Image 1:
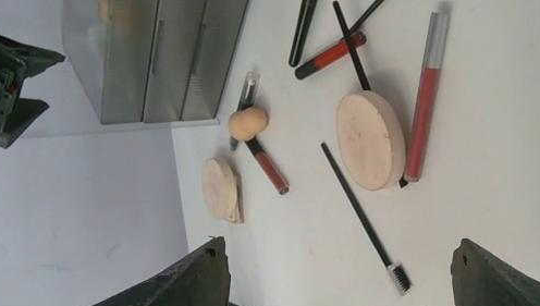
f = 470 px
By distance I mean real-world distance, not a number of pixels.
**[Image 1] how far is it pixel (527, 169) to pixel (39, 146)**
794 mm

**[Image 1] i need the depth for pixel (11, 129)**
548 mm

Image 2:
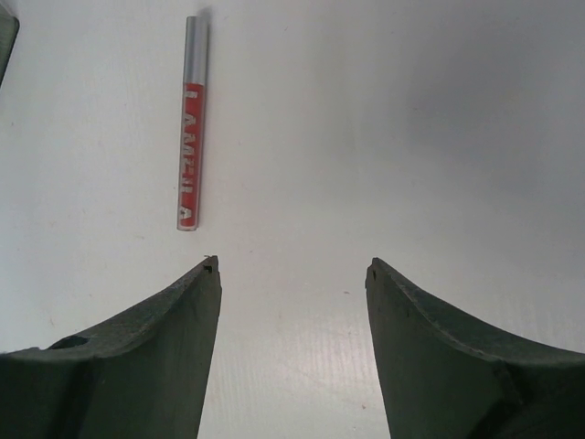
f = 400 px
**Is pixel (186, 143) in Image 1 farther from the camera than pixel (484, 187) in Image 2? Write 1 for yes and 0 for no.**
1

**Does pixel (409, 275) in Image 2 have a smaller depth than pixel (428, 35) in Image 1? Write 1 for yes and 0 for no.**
1

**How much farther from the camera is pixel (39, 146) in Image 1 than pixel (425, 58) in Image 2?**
677 mm

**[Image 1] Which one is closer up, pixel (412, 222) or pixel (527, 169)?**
Pixel (527, 169)

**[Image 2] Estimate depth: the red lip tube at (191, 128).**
250 mm

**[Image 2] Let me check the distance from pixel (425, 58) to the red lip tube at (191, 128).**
144 mm

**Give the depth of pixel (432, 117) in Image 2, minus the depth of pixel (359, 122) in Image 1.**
-218 mm

